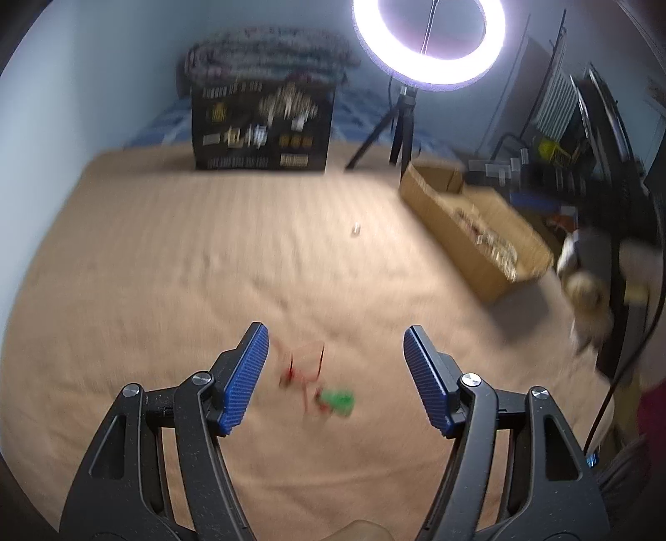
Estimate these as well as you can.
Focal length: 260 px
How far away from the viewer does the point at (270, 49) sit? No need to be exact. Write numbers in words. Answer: seventy-five centimetres
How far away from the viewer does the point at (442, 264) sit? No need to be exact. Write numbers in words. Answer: thirty-four centimetres
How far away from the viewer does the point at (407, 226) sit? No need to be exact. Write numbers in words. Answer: thirty-eight centimetres
